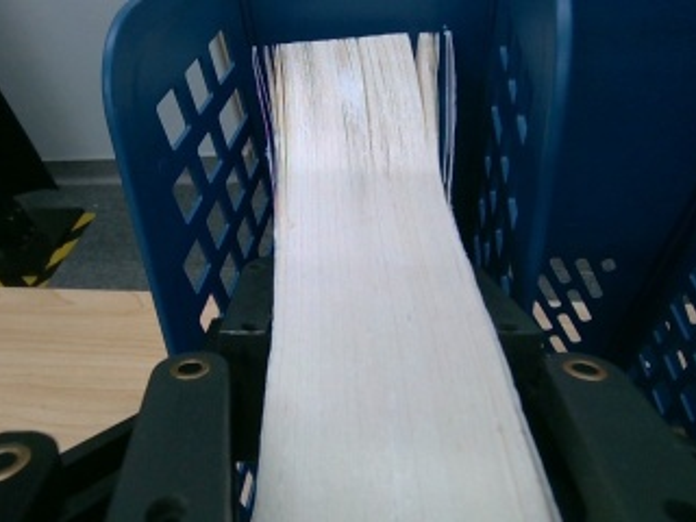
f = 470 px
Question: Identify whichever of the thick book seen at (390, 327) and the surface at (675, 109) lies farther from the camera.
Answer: The surface at (675, 109)

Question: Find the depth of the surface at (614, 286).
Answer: Roughly 22.4 centimetres

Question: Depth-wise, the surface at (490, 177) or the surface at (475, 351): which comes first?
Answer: The surface at (475, 351)

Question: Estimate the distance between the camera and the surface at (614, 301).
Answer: Roughly 23.0 centimetres

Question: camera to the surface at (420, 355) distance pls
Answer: Roughly 7.6 centimetres

